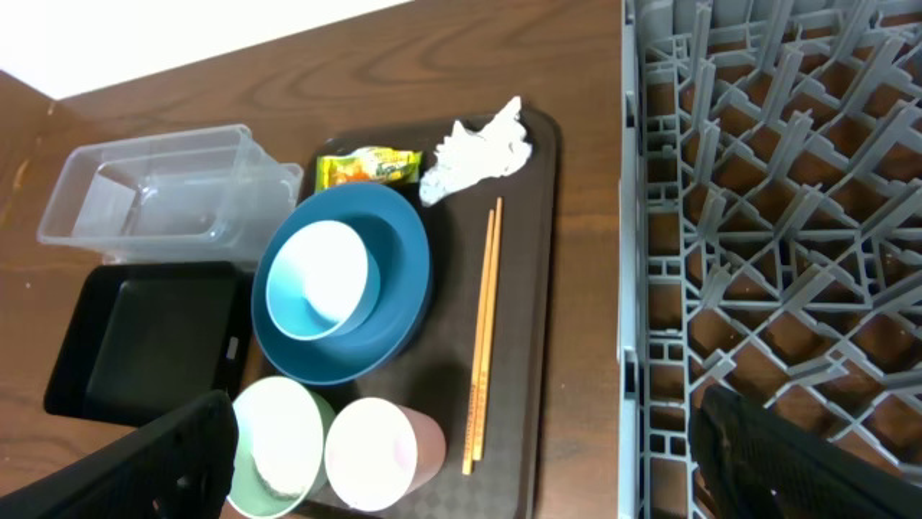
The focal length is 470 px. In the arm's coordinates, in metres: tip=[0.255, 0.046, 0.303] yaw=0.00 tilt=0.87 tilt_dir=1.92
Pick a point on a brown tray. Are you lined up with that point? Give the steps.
Brown tray: pixel (424, 379)
Where the gripper would land if lowered straight down: (606, 438)
Offset right in the image ≈ -0.157 m
Offset up in the image ≈ 0.050 m
Image right, in the arm's axes = (cos(yaw), sin(yaw)) = (cos(0.00), sin(0.00)) = (1.000, 0.000)
Image up, in the arm's axes = (-sin(yaw), cos(yaw)) = (0.000, 1.000)
Move = offset right × image right + offset up × image up = -0.157 × (1.000, 0.000) + 0.050 × (0.000, 1.000) = (-0.157, 0.050) m
Goal = tip + move = (0.255, 0.046) + (-0.157, 0.050) = (0.098, 0.096) m
Distance to move = √((-0.157)² + 0.050²) = 0.165 m
Lined up (within 0.02 m)? 0.165 ≥ 0.02, so no
